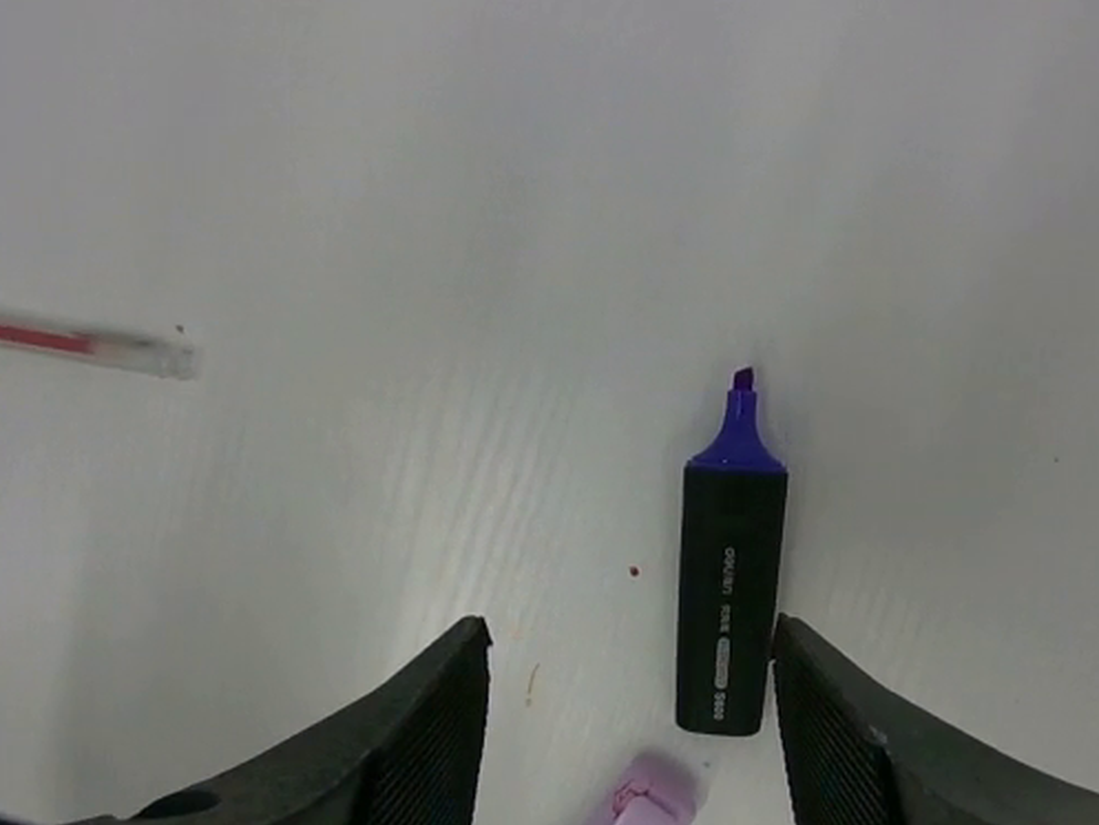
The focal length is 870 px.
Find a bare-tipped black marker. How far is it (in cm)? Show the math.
Pixel: (733, 593)
Opposite edges: (714, 736), (744, 367)
Span in the image = √((744 − 714)² + (736 − 367)²) = 370 px
Actual span ≈ 10.0 cm
Distance from the camera = focal length × actual span ÷ span in the image = 870 × 10.0 ÷ 370 = 23.5 cm
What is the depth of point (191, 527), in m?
0.256
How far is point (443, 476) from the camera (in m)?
0.247
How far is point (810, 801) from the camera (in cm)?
11.6
